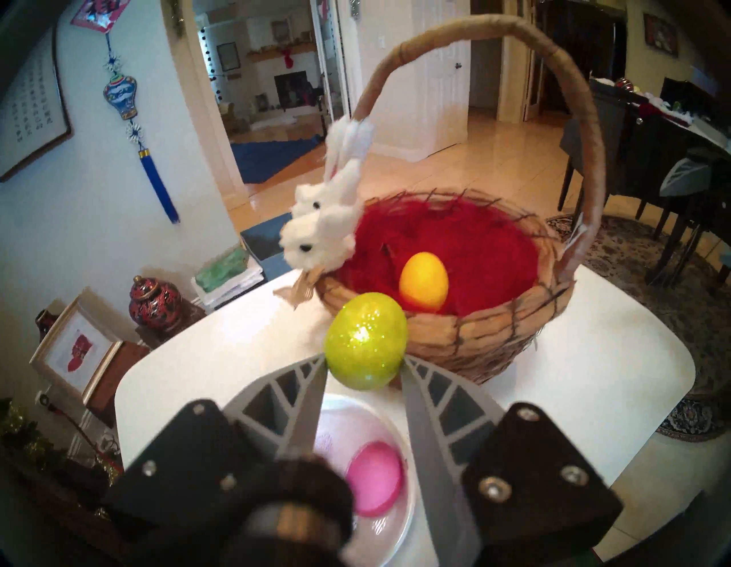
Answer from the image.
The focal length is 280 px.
[request] Depth reading at the point at x=397, y=364?
(A) 25.0 cm
(B) 12.2 cm
[reply] B
[request] I need the actual distance from the point at x=467, y=54 to the glittery yellow-green egg at x=365, y=342, not the on-screen one.
(A) 1911.0 cm
(B) 390.2 cm
(C) 662.7 cm
(D) 1125.3 cm
[reply] B
[request] I need to know: is the point at x=113, y=165 over 200 cm from the camera?
(A) No
(B) Yes
[reply] A
[request] Please tell me the depth of the glittery yellow-green egg at x=365, y=342 as seen from the camera.
(A) 5.3 cm
(B) 11.5 cm
[reply] B
[request] So is the point at x=490, y=46 further from the camera than 690 cm, would you say?
(A) Yes
(B) No
[reply] B
[request] Of the two, the point at x=467, y=54 and the point at x=358, y=136, which is closest to the camera?
(A) the point at x=358, y=136
(B) the point at x=467, y=54
[reply] A
[request] Find the distance between the point at x=381, y=48 and the camera.
(A) 244.2 cm
(B) 417.0 cm
(C) 143.0 cm
[reply] A
[request] Now find how far the point at x=381, y=48 is from the point at x=358, y=136.
(A) 312.6 cm
(B) 160.8 cm
[reply] A
